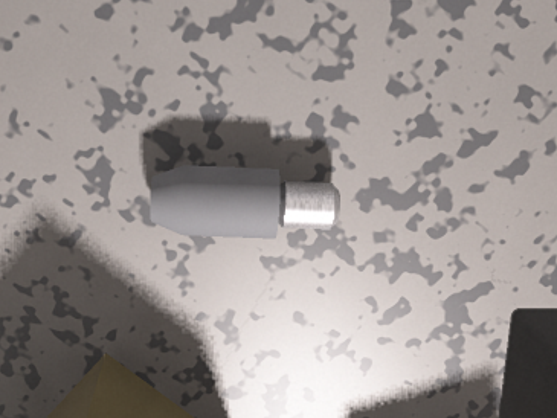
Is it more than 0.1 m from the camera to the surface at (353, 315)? yep
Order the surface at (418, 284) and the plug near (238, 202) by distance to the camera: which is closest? the plug near (238, 202)
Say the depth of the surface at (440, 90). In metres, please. 0.175 m
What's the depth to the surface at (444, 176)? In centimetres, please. 18.1 cm
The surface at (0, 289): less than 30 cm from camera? yep
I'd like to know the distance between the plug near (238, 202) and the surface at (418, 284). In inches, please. 2.2 in
